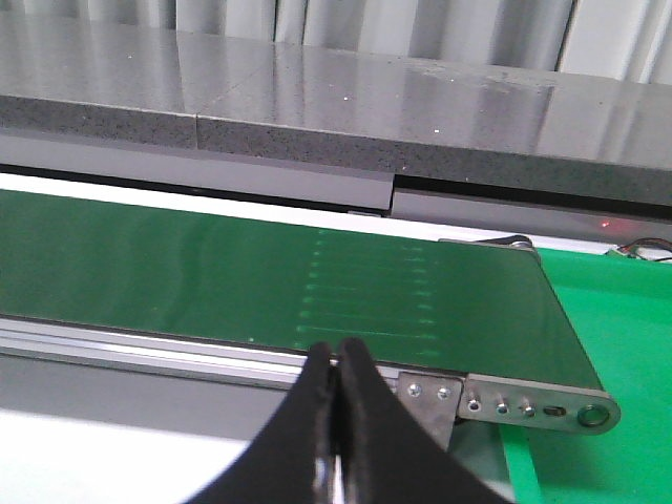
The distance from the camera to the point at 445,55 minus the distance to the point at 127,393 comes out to 75.0 cm.
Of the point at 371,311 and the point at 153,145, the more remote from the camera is the point at 153,145.
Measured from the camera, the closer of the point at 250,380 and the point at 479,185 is the point at 250,380.
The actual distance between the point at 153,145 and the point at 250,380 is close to 37.0 cm.
